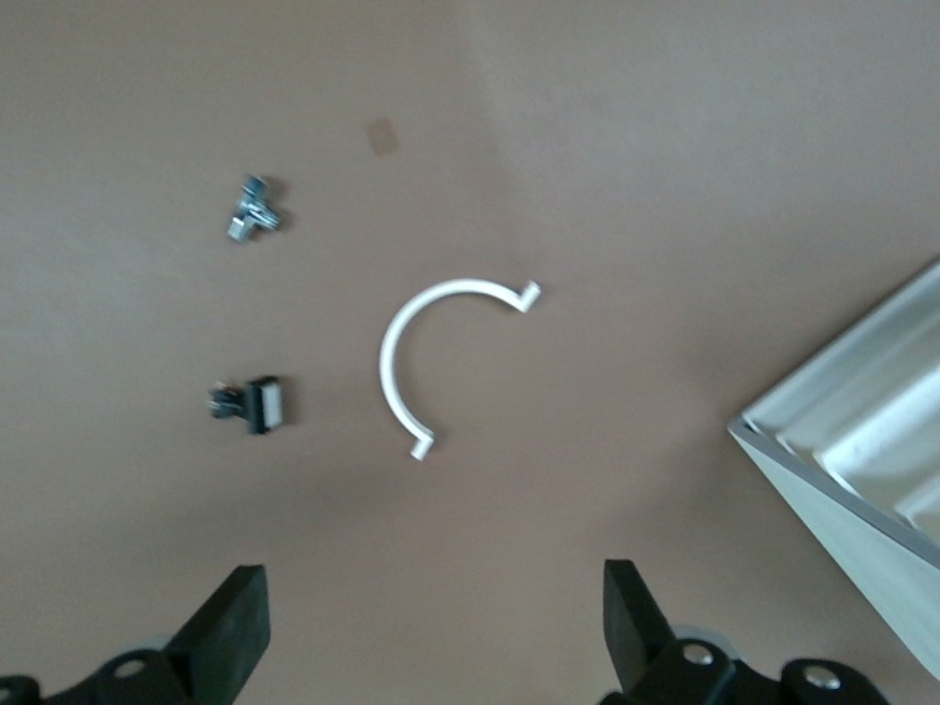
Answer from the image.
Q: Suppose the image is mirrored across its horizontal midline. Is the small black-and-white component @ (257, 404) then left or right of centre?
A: left
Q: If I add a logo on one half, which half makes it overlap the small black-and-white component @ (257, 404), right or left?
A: left
